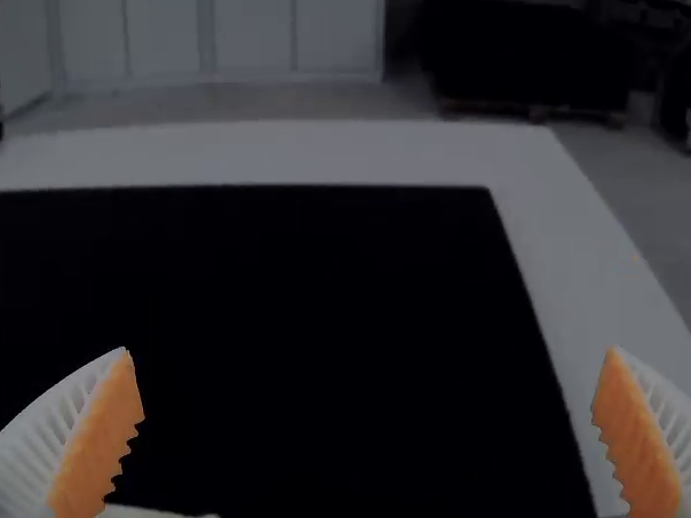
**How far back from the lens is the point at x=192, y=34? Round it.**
344 cm.

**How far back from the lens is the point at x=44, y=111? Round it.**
330 cm.

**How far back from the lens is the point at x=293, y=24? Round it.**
341 cm.

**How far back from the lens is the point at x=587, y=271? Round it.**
68 cm.

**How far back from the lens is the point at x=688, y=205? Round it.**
242 cm.

